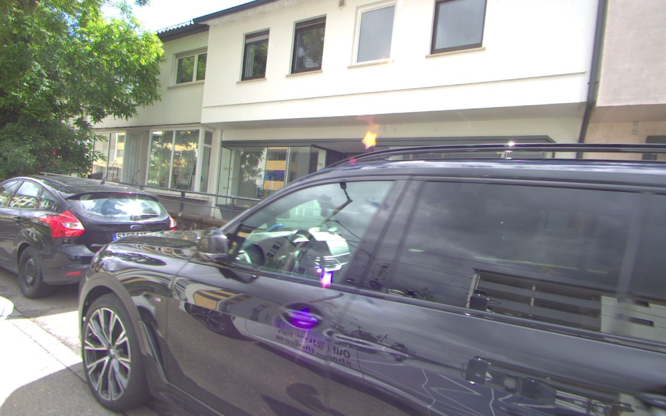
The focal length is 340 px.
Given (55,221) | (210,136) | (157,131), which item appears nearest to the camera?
(55,221)

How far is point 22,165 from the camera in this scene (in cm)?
880

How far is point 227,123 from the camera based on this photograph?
10541 millimetres

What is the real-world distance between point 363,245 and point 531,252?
201 centimetres

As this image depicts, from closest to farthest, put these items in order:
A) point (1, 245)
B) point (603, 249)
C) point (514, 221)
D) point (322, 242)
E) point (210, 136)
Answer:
point (603, 249) → point (514, 221) → point (322, 242) → point (1, 245) → point (210, 136)

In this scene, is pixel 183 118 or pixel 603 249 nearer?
pixel 603 249

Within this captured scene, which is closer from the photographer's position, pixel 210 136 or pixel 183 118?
pixel 210 136

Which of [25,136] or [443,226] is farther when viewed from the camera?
[25,136]

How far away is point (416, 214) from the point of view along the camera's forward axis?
1415mm

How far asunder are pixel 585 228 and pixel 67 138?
12918mm

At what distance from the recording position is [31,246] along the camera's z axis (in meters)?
4.17

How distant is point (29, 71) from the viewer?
8.69 meters

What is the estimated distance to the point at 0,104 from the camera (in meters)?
8.55

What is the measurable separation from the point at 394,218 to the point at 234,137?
11.0 meters

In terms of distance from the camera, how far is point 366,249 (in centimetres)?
315

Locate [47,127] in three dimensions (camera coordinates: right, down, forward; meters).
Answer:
(-9.04, -2.72, 10.77)

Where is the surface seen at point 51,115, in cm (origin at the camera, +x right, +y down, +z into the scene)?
(-769, -267, 930)

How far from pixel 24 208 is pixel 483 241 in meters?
5.42

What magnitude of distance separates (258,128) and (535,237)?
1040 centimetres

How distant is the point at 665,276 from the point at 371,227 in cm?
96

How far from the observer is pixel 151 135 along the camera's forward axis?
1309 cm

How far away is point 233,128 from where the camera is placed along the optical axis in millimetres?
11247

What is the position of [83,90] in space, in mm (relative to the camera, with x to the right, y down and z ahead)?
(-7513, -3654, 10237)
